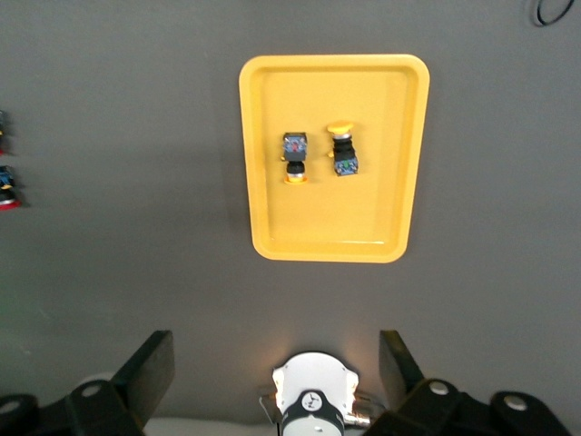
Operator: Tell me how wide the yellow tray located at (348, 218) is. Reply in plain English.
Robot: 266 mm or so.
